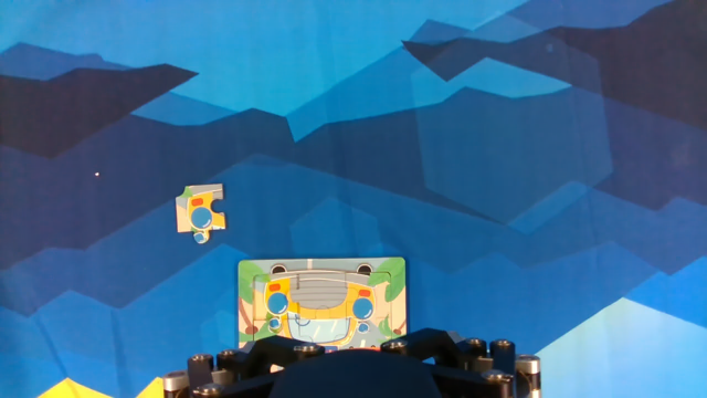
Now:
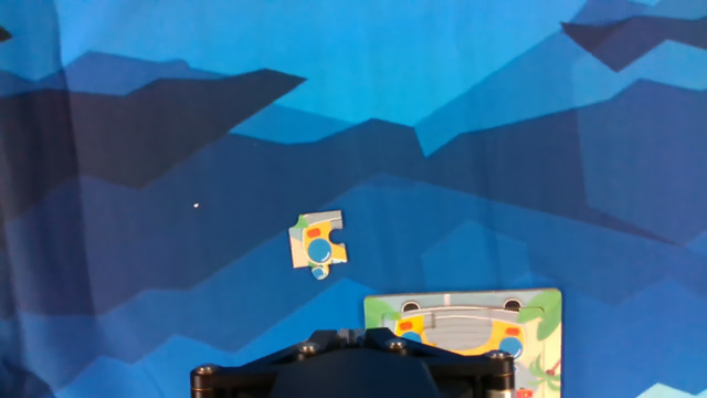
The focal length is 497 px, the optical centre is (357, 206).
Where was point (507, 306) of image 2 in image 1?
[360, 271]
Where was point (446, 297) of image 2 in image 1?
[309, 262]
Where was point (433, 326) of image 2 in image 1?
[297, 288]
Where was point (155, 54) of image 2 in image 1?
[74, 48]
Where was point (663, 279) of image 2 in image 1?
[490, 252]
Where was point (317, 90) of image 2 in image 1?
[207, 82]
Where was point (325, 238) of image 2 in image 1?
[207, 207]
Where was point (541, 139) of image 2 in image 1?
[388, 132]
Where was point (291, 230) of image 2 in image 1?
[177, 199]
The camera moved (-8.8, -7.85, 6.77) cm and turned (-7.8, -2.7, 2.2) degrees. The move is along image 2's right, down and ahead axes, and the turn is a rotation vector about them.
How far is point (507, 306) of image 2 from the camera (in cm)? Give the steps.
Same point in image 1: (360, 271)
Lens distortion: small
Without the rotation = (360, 271) rotated by (7.8, 2.7, -2.2) degrees = (385, 202)
Parallax in x = 385 − 507 = -122 px
Pixels from centre = 385 − 357 = 28 px
Depth = (focal length × move right − pixels from centre × move ahead) ÷ parallax = (497 × (-8.8) − 28 × 6.77) ÷ (-122) = (-4373.6 − 189.56) ÷ (-122) = -4563.16 ÷ (-122) = 37.4 cm
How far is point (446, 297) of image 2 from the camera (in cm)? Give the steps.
Same point in image 1: (309, 262)
Lens distortion: small
Without the rotation = (309, 262) rotated by (7.8, 2.7, -2.2) degrees = (334, 195)
Parallax in x = 334 − 446 = -112 px
Pixels from centre = 334 − 357 = -23 px
Depth = (focal length × move right − pixels from centre × move ahead) ÷ parallax = (497 × (-8.8) − (-23) × 6.77) ÷ (-112) = (-4373.6 − (-155.71)) ÷ (-112) = -4217.89 ÷ (-112) = 37.7 cm
